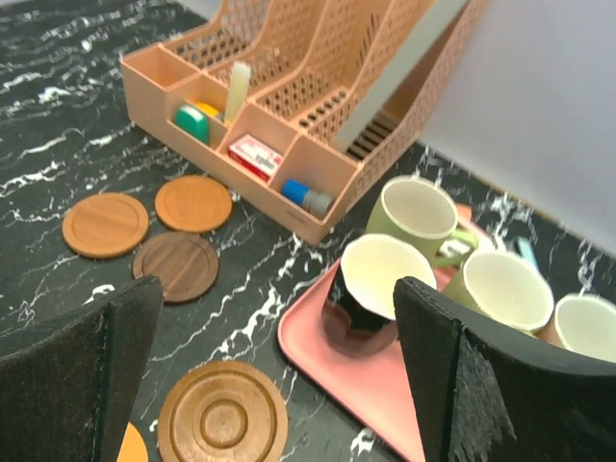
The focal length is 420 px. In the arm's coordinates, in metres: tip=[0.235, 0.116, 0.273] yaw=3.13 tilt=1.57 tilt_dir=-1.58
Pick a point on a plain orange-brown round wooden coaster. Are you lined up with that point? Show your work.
Plain orange-brown round wooden coaster: at (105, 226)
Spot straight below the gripper: (237, 456)
Error right in the picture ≈ -0.163 m
Error up in the picture ≈ 0.222 m
Picture right, in the arm's axes = (cos(yaw), sin(yaw)) = (cos(3.13), sin(3.13)) = (-1.000, 0.012)
Picture up, in the arm's axes = (-sin(yaw), cos(yaw)) = (-0.012, -1.000)
Move = error right × picture right + error up × picture up = -0.163 × (-1.000, 0.012) + 0.222 × (-0.012, -1.000) = (0.160, -0.224) m
Goal = tip + move = (0.235, 0.116) + (0.160, -0.224) = (0.395, -0.108) m
Length of the move = √(0.160² + (-0.224)²) = 0.275 m
Lined up (within 0.02 m)? 0.275 ≥ 0.02, so no
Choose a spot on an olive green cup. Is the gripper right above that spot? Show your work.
Olive green cup: at (414, 216)
Spot straight below the gripper: (237, 456)
Error right in the picture ≈ 0.168 m
Error up in the picture ≈ 0.222 m
Picture right, in the arm's axes = (cos(yaw), sin(yaw)) = (cos(3.13), sin(3.13)) = (-1.000, 0.012)
Picture up, in the arm's axes = (-sin(yaw), cos(yaw)) = (-0.012, -1.000)
Move = error right × picture right + error up × picture up = 0.168 × (-1.000, 0.012) + 0.222 × (-0.012, -1.000) = (-0.171, -0.220) m
Goal = tip + move = (0.235, 0.116) + (-0.171, -0.220) = (0.064, -0.104) m
Length of the move = √((-0.171)² + (-0.220)²) = 0.279 m
Lined up (within 0.02 m)? 0.279 ≥ 0.02, so no
